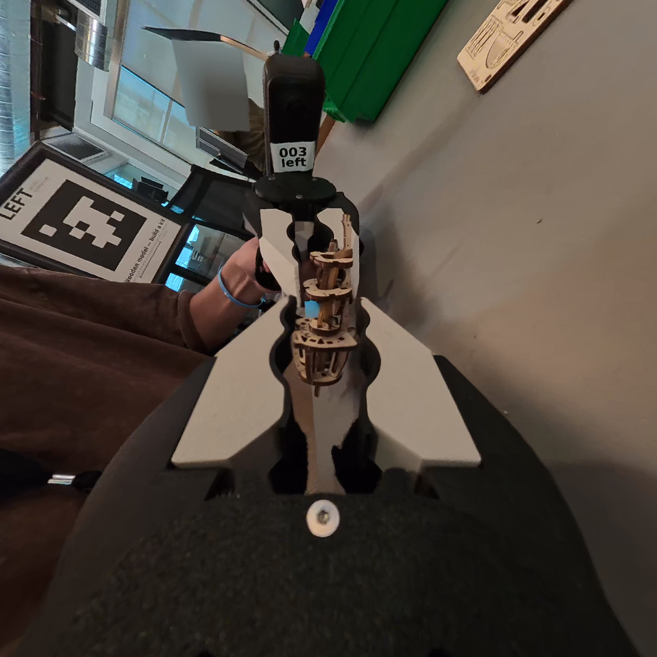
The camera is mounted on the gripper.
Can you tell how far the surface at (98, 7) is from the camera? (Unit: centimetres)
285.4cm.
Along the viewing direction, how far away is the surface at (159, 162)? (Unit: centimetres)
438.2cm.
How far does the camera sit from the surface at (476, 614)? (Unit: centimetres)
3.9cm.
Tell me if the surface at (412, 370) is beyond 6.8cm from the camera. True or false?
True.
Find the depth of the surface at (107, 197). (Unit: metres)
0.598m.
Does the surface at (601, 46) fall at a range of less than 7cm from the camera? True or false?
False.
